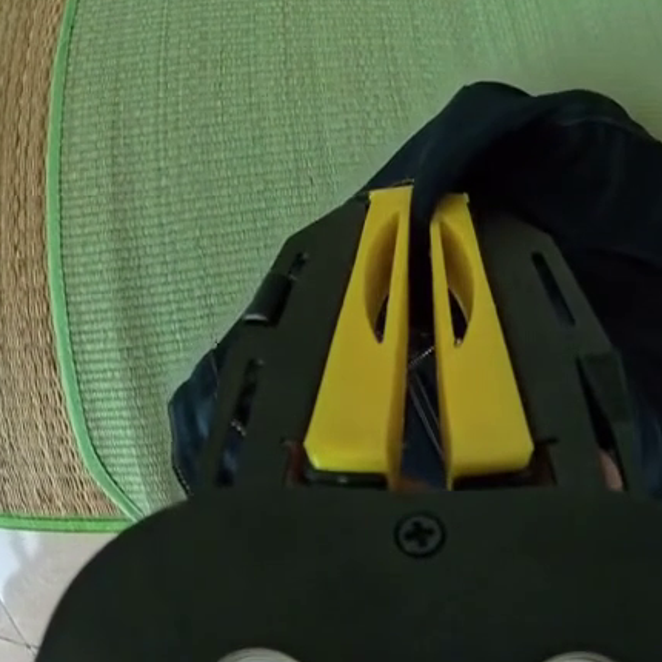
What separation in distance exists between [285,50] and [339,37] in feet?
0.17

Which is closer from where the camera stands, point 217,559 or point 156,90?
point 217,559

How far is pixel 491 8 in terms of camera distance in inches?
13.28

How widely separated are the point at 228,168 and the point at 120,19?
183mm

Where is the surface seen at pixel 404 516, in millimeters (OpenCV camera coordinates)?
(9, 26, 58)

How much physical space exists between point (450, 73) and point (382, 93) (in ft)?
0.24

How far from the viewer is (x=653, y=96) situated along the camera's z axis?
1.204ft

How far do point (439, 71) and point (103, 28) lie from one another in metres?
0.32

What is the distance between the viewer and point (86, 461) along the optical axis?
13.37 inches

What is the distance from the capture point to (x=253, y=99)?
1.077 ft

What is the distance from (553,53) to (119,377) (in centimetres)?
52.1

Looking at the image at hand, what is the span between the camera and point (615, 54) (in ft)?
1.17

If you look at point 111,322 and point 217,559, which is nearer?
point 217,559

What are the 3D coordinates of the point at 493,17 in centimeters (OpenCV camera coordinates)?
(15.9, -31.6, 33.9)

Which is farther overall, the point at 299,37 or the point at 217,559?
the point at 299,37

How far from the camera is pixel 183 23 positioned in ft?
1.02

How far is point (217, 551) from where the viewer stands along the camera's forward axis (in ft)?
0.19

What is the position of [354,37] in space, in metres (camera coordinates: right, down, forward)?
(0.012, -0.261, 0.329)

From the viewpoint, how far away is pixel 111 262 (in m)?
0.33

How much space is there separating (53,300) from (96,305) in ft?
0.13

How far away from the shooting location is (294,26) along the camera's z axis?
323mm
